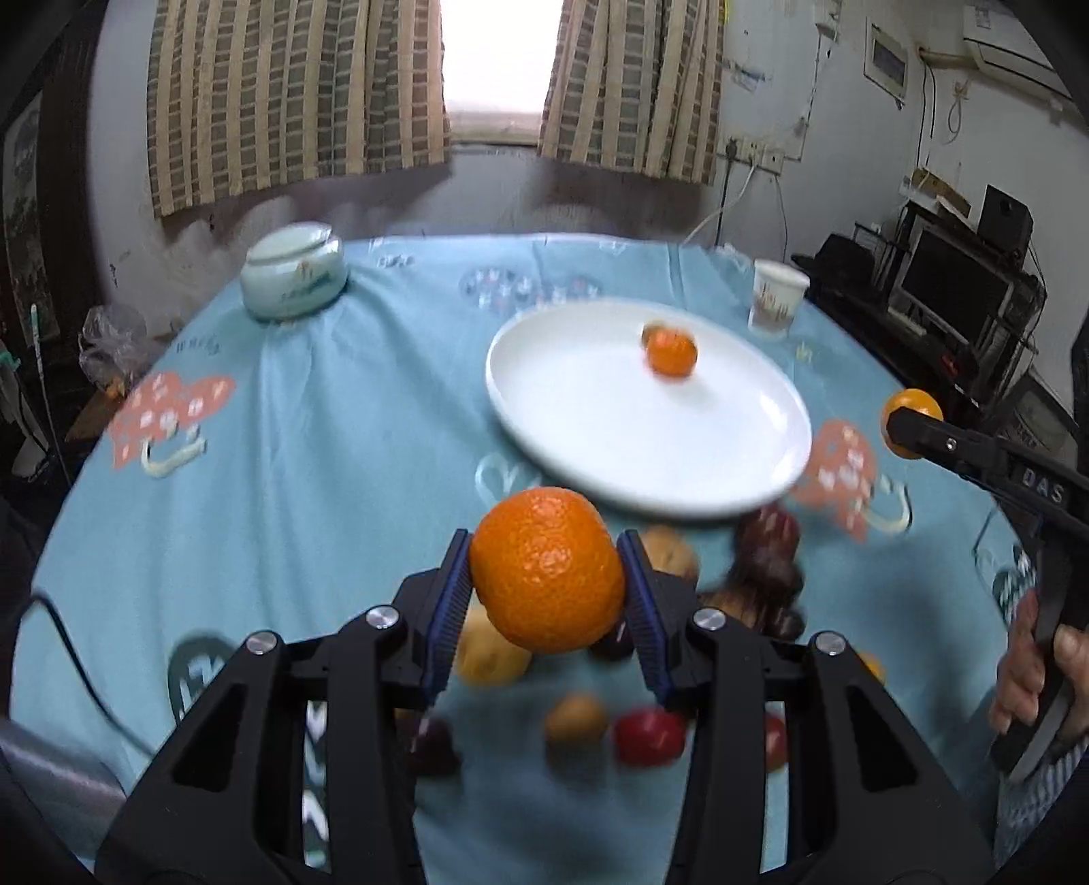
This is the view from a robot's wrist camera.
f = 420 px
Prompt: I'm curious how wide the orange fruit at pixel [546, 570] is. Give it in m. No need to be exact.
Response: I'd put it at 0.04 metres.

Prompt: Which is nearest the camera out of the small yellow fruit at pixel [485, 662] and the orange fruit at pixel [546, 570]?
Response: The orange fruit, it seems.

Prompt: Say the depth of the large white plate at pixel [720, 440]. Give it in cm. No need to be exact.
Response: I'd estimate 30 centimetres.

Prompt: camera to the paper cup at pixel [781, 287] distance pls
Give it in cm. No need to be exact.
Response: The paper cup at pixel [781, 287] sits about 40 centimetres away.

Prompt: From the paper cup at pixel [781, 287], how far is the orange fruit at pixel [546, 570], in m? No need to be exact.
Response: 0.46 metres

